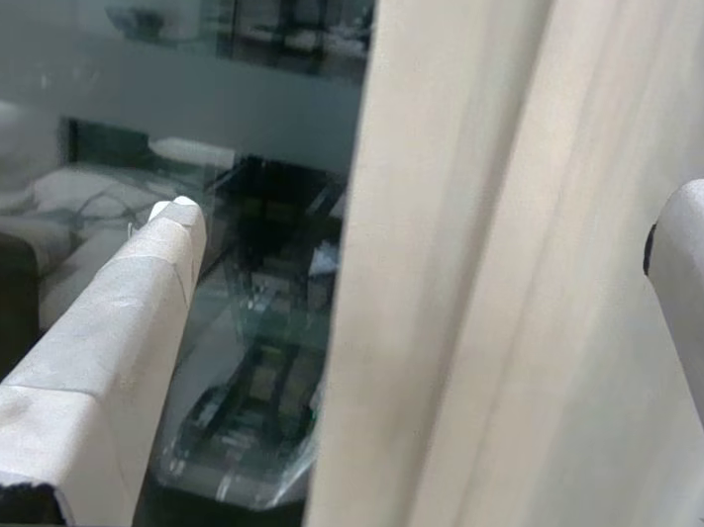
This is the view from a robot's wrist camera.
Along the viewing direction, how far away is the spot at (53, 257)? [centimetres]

65.2

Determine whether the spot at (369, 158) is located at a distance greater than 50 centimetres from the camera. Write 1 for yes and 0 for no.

0

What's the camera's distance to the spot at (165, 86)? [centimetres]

52.4

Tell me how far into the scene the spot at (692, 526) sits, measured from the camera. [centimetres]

44.9

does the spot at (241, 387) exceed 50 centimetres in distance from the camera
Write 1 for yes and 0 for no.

1

